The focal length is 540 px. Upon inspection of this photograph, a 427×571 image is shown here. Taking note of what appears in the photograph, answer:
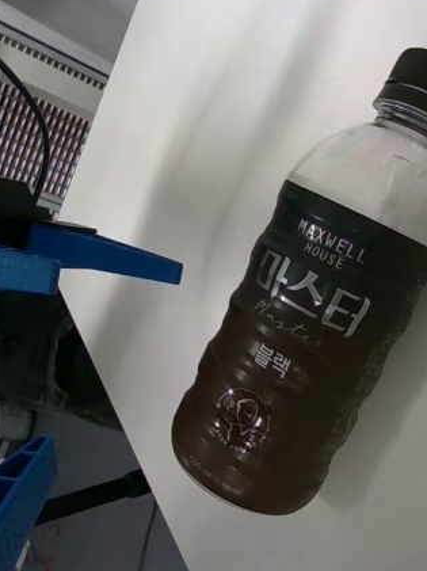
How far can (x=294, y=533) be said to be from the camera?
24.4cm

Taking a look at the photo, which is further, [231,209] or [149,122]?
[149,122]

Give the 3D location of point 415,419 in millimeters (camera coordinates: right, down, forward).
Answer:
(80, 53, 205)

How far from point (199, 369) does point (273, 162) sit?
0.18 m

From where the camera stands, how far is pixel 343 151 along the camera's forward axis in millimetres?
192

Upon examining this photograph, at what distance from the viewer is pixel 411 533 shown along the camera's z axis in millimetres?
192

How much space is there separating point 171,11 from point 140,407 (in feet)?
1.63

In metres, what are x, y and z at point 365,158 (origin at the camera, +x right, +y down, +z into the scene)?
(0.054, -0.045, 0.187)

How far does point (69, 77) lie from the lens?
5.080 ft

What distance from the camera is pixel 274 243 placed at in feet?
0.66

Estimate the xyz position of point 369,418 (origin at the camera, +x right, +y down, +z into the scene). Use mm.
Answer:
(67, 57, 225)

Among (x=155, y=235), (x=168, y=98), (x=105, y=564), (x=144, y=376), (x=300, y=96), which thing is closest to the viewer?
(x=300, y=96)

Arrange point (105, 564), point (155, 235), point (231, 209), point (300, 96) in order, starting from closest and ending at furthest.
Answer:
point (300, 96)
point (231, 209)
point (155, 235)
point (105, 564)

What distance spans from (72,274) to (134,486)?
1.858ft

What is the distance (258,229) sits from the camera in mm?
346

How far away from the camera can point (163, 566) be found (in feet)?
6.09

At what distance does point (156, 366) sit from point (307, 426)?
237mm

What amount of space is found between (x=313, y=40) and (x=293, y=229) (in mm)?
216

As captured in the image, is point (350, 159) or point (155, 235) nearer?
point (350, 159)

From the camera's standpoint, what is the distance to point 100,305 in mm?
575

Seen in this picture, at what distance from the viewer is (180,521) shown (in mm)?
328

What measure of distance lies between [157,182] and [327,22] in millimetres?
238

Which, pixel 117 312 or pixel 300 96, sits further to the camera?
pixel 117 312
